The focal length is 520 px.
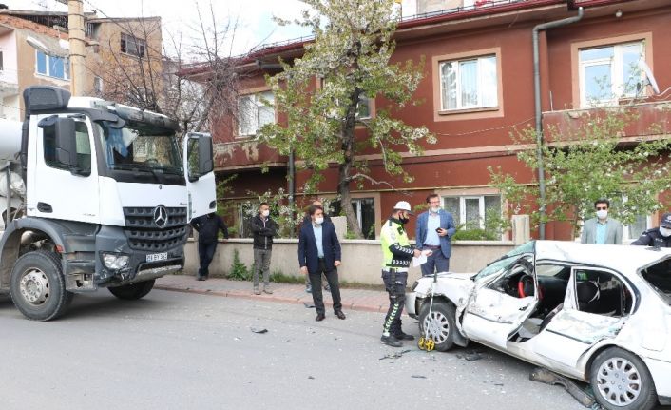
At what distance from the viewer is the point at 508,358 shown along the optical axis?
6133mm

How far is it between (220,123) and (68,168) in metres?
7.68

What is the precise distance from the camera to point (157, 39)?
14.9 m

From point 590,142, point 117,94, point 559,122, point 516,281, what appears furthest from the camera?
point 117,94

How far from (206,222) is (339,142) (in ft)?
11.9

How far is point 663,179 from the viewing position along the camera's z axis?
29.9 ft

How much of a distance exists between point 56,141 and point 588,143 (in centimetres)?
879

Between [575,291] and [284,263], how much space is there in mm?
7556

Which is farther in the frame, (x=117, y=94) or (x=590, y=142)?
(x=117, y=94)

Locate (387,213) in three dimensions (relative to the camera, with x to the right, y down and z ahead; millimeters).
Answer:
(1370, 226, 13875)

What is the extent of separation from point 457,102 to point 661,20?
4775 millimetres

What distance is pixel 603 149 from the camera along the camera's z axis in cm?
909

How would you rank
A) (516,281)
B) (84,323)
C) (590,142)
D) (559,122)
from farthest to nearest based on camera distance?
1. (559,122)
2. (590,142)
3. (84,323)
4. (516,281)

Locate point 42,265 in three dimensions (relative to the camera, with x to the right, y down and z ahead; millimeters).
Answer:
(-4529, 940, 8102)

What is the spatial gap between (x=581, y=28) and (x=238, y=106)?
354 inches

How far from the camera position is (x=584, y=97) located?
41.2 feet

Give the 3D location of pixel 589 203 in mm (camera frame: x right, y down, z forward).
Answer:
(4560, -34, 9406)

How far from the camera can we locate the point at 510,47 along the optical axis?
41.5 ft

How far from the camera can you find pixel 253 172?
16344 millimetres

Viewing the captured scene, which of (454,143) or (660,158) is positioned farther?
(454,143)

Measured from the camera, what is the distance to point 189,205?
9.10 m

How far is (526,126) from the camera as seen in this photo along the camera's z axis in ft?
41.2

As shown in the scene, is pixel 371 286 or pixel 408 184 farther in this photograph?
pixel 408 184
